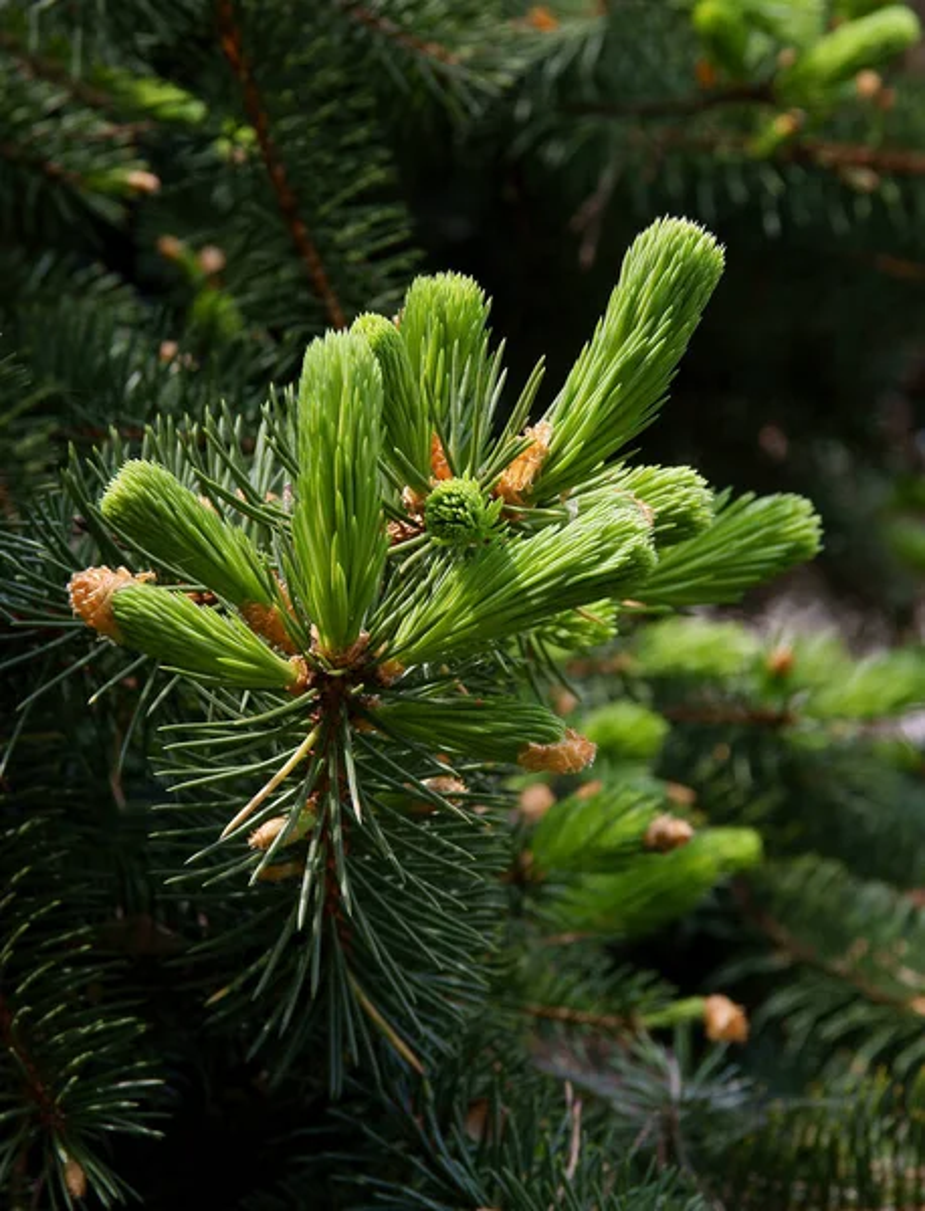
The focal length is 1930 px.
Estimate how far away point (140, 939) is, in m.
0.31
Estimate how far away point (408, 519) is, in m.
0.26
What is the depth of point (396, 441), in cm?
25.3
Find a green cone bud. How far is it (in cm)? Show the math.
Position in the image: (631, 352)
Edge pixels: (548, 497), (699, 227)
Apparent size = sqrt((699 - 548)^2 + (497 - 227)^2) = 309 px
Actual size: about 4.0 cm
Depth = focal length * actual size / apparent size = 1930 * 4.0 / 309 = 25.0 cm
